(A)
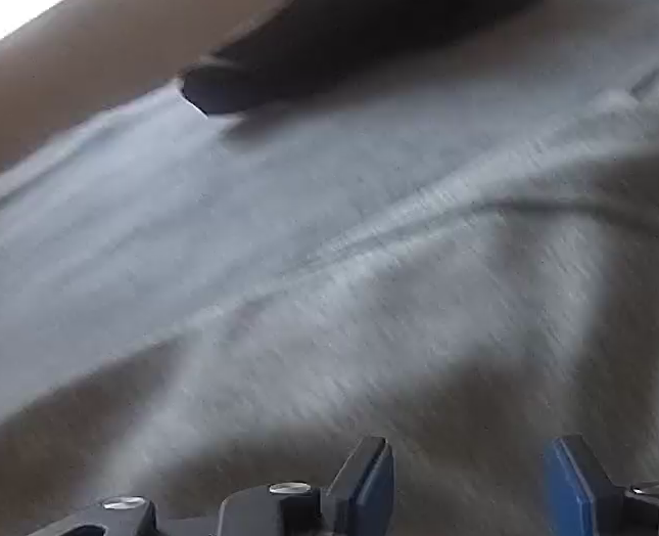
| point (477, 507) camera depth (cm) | 17.3 |
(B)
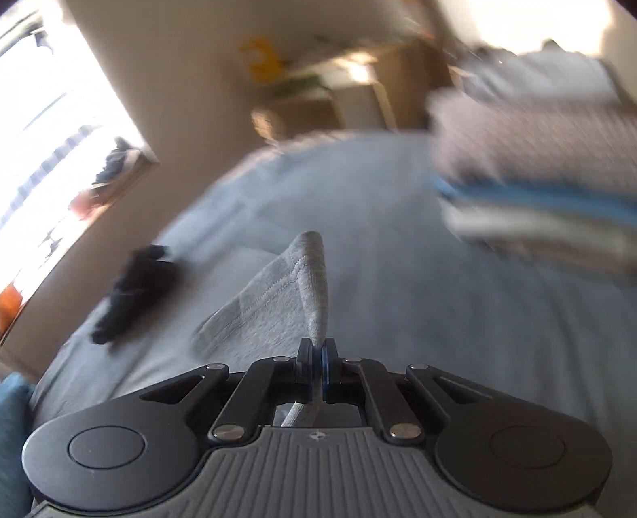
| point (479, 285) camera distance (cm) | 33.2 |
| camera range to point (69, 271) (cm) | 110.5 |
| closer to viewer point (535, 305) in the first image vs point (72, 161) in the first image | point (535, 305) in the first image |
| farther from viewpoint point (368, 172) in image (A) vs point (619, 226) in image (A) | point (368, 172) in image (A) |
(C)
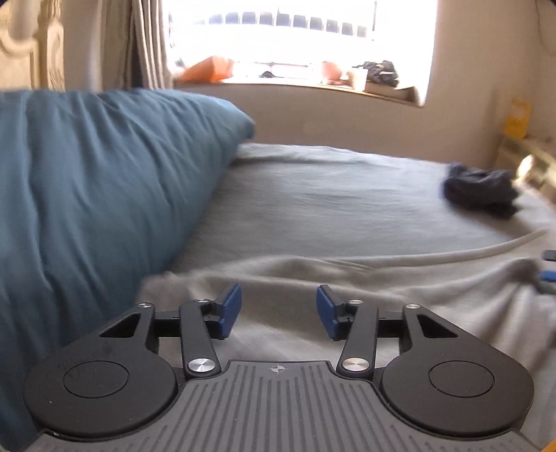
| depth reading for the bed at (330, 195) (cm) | 46.3 |
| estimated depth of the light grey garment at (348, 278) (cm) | 30.0 |
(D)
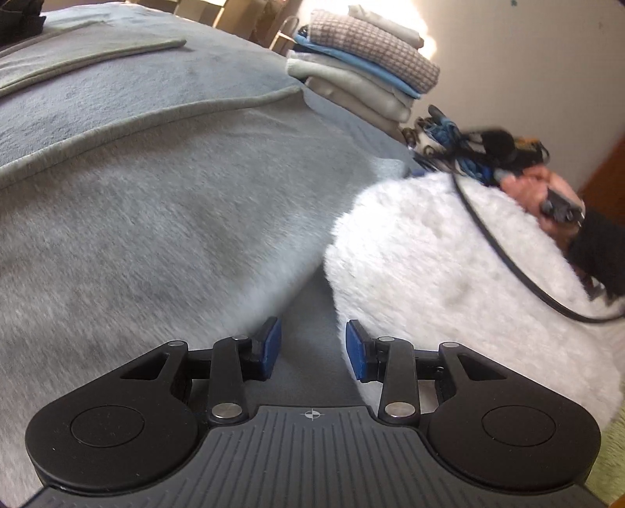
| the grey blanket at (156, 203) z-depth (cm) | 16.2 |
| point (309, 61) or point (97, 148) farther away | point (309, 61) |
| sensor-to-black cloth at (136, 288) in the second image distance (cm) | 54.7 |
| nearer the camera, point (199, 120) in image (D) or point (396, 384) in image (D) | point (396, 384) in image (D) |
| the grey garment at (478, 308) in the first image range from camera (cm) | 21.2 |
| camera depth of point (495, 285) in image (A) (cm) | 21.5 |
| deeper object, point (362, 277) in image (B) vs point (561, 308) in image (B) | point (362, 277) in image (B) |
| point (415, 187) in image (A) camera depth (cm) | 37.3 |
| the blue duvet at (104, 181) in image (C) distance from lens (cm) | 19.4 |
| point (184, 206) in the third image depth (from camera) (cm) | 28.6 |
